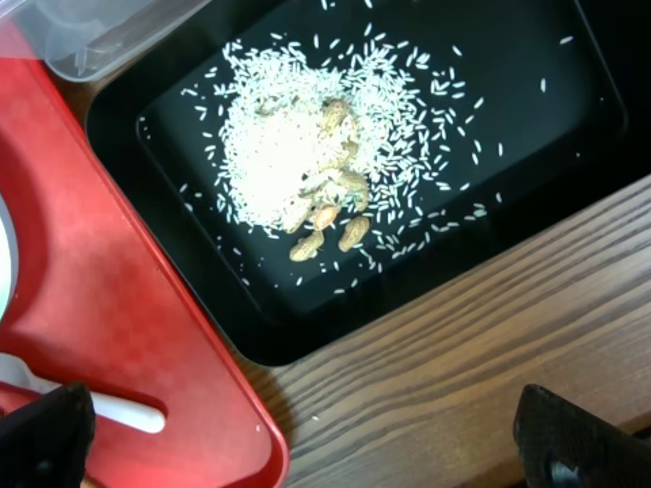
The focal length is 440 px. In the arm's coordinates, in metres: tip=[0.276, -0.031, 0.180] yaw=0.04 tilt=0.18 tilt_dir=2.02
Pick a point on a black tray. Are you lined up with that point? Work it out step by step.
Black tray: at (589, 134)
Spot straight below the gripper: (326, 222)
Gap right in the image ≈ 0.149 m
Gap up in the image ≈ 0.053 m
Image right, in the arm's axes = (cos(yaw), sin(yaw)) = (cos(0.04), sin(0.04)) = (0.999, 0.040)
Image up, in the arm's axes = (-sin(yaw), cos(yaw)) = (-0.040, 0.999)
Move = gap right · image right + gap up · image up = 0.149 · (0.999, 0.040) + 0.053 · (-0.040, 0.999) = (0.147, 0.059) m
Goal = tip + move = (0.276, -0.031) + (0.147, 0.059) = (0.423, 0.028) m
Length of the move = √(0.147² + 0.059²) = 0.158 m
Lined up (within 0.02 m)? 0.158 ≥ 0.02, so no
